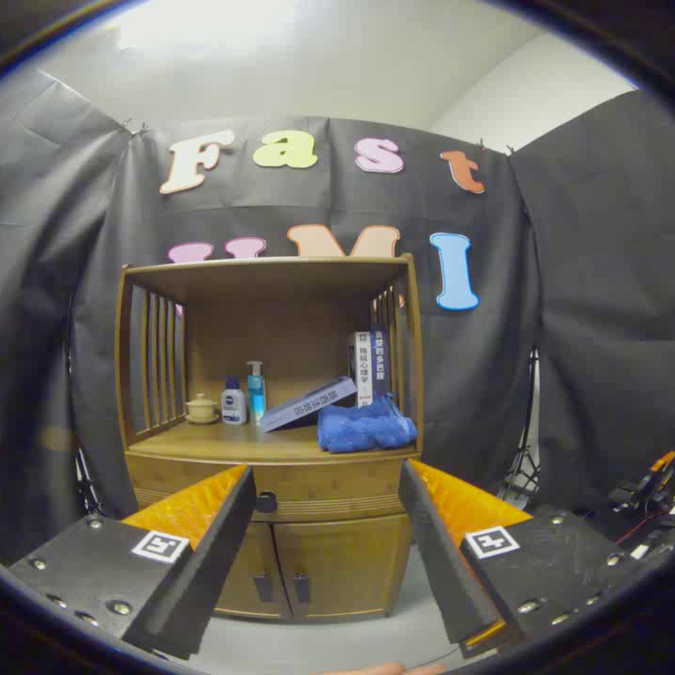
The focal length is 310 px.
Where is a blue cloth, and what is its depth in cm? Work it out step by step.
Pixel: (367, 427)
Edges: (317, 436), (405, 417)
Span in pixels = √((405 − 317)² + (436 − 417)²) = 90 px
Actual span ≈ 16.3 cm
Distance from the camera = focal length × actual span / span in pixels = 310 × 16.3 / 90 = 56.1 cm
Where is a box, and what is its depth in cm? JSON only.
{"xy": [325, 395], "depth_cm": 68.6}
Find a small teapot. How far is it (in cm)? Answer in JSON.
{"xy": [200, 409], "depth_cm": 73.7}
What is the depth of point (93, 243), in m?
0.764
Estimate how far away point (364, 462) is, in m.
0.492
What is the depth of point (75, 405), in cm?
72.2
